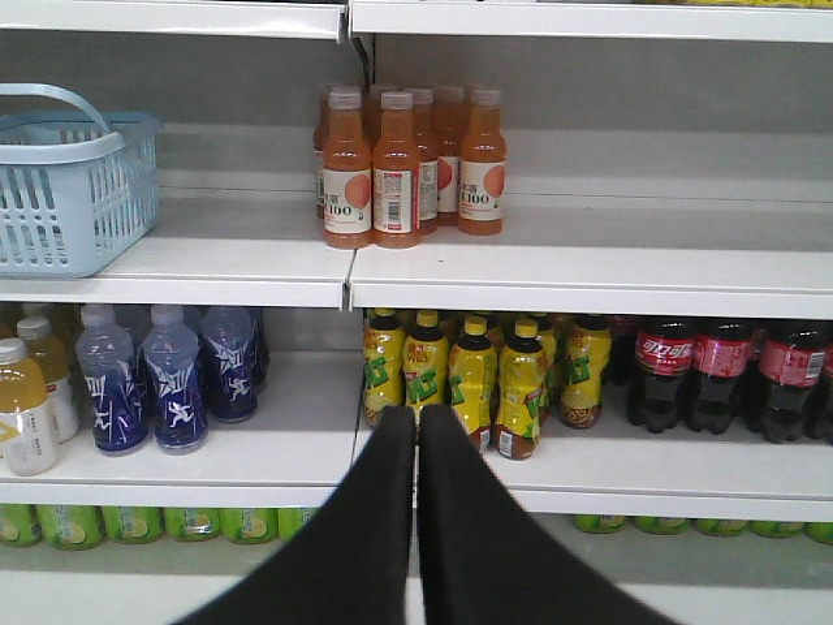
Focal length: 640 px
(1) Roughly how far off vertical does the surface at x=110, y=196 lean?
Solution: 7°.
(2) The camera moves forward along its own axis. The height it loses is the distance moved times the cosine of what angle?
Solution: 63°.
